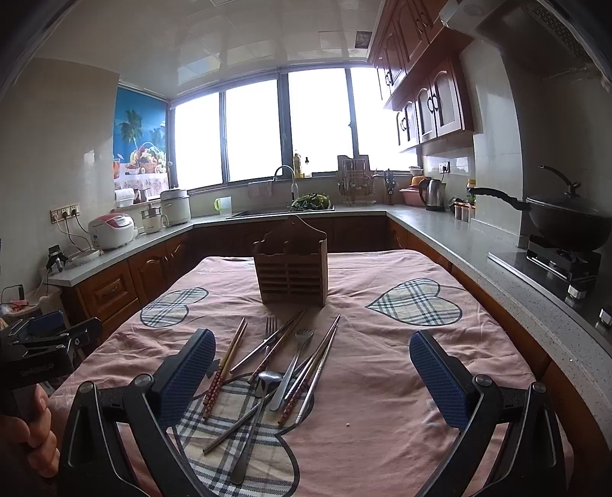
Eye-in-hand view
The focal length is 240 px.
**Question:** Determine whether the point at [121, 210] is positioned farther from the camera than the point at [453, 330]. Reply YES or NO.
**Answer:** YES

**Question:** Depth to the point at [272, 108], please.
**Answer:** 197.4cm

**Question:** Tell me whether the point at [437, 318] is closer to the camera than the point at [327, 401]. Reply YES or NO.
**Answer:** NO

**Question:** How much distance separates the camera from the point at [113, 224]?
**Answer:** 100.3cm

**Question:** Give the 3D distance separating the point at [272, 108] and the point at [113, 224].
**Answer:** 181.2cm

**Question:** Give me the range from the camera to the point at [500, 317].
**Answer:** 34.7cm

